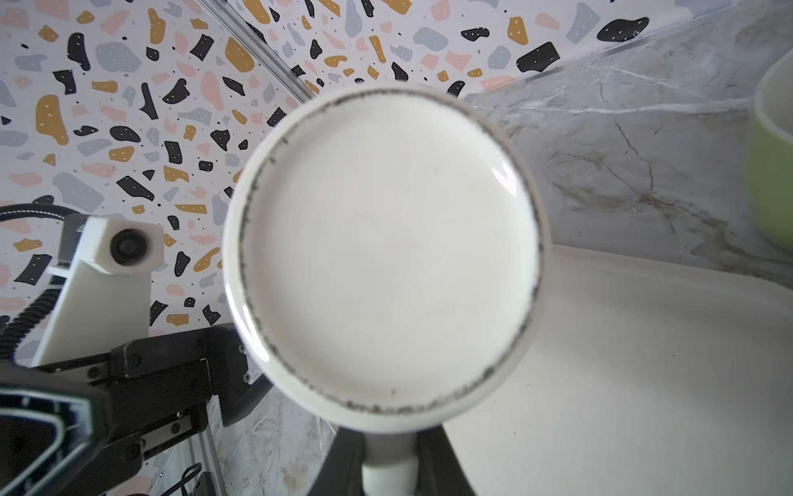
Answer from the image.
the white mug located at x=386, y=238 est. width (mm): 71
